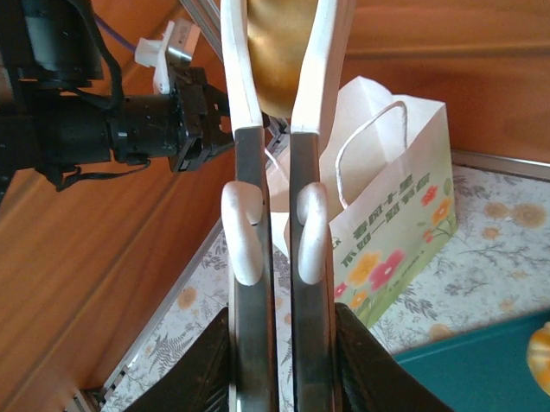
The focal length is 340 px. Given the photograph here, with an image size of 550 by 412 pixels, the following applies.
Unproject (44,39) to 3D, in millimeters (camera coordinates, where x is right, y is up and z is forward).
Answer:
(-160, 116, 233)

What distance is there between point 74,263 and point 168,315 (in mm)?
202

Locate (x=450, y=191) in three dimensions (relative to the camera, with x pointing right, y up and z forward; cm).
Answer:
(21.8, 1.8, 41.7)

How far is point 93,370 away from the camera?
685 millimetres

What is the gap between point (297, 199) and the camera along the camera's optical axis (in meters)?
0.087

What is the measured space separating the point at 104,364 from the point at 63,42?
67.7 centimetres

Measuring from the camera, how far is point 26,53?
23.1 cm

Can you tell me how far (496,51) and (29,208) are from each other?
695 mm

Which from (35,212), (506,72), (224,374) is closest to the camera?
(224,374)

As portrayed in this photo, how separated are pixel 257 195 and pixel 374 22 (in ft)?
1.638

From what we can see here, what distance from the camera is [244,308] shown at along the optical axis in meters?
0.077

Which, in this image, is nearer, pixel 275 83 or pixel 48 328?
pixel 275 83

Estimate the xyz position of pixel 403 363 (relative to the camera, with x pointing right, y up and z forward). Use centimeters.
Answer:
(17.1, -20.9, 44.2)

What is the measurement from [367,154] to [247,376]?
0.423m

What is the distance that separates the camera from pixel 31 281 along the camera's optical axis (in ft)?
1.795

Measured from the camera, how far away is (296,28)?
0.113 m

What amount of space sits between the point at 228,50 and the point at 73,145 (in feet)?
0.694

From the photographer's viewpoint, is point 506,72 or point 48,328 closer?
point 506,72

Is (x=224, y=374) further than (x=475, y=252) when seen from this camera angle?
No

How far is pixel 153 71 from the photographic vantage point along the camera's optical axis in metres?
0.604

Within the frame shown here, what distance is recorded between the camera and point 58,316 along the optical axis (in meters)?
0.597

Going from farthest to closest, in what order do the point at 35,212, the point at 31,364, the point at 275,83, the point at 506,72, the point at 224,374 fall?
1. the point at 31,364
2. the point at 35,212
3. the point at 506,72
4. the point at 275,83
5. the point at 224,374

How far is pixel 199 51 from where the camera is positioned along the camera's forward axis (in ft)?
2.166
